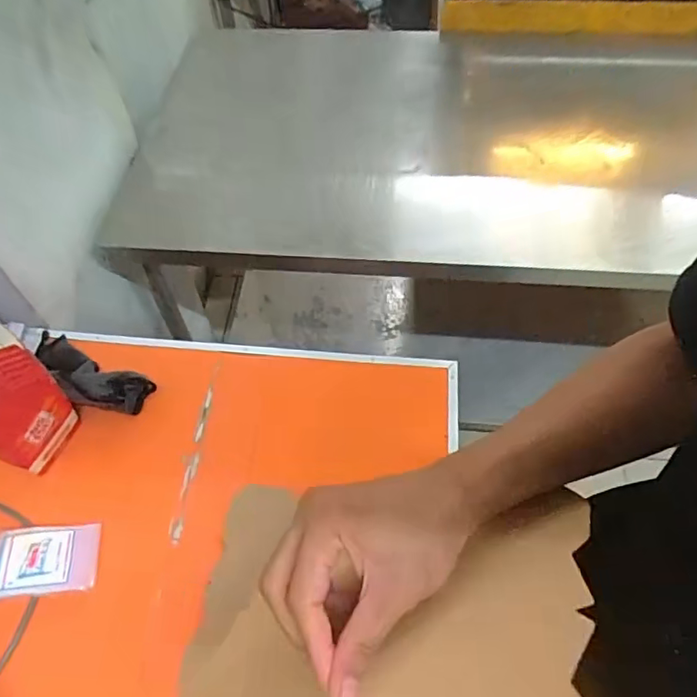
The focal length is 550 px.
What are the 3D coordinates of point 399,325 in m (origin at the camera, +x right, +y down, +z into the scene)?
(0.151, -0.070, 1.640)

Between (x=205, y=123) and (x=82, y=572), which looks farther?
(x=205, y=123)

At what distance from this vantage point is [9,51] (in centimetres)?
71.4

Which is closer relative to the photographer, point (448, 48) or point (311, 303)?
point (448, 48)

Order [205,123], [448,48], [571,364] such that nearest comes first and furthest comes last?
[205,123] → [448,48] → [571,364]

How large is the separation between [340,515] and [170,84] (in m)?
1.363

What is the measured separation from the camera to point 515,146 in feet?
4.647

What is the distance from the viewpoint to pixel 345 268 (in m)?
0.917

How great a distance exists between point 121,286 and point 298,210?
1.324 ft

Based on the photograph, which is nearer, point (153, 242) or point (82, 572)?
point (82, 572)

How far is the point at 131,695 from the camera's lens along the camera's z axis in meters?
0.753

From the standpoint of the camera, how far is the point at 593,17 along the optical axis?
3.927ft

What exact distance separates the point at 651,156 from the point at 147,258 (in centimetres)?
123.3

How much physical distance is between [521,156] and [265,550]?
1194 mm

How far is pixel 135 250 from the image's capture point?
0.903m

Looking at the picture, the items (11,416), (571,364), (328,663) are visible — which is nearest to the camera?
(328,663)

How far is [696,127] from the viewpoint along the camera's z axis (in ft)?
4.452

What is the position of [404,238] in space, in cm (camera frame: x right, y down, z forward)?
(9.4, -18.6, 93.9)

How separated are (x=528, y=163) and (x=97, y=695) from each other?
4.648 feet

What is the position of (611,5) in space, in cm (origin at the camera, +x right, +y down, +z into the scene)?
(55.2, -72.1, 117.3)

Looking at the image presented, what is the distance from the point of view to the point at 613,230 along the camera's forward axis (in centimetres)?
96.8

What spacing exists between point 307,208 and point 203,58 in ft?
2.236

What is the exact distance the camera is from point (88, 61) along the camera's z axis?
2.802 ft
